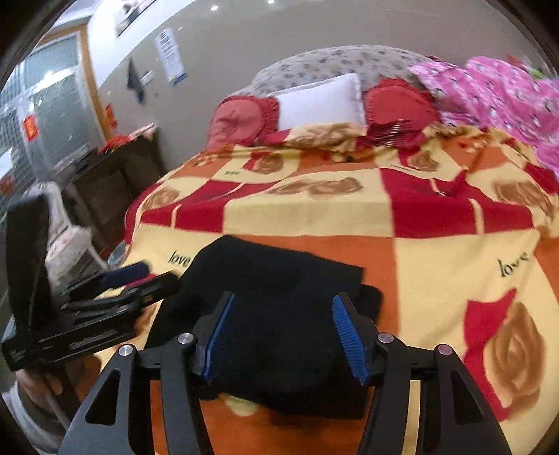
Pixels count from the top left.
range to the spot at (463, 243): 20 centimetres.
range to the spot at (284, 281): 19 centimetres.
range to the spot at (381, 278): 22 centimetres.
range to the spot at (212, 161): 79 centimetres.
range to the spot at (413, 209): 23 centimetres.
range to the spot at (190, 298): 19 centimetres.
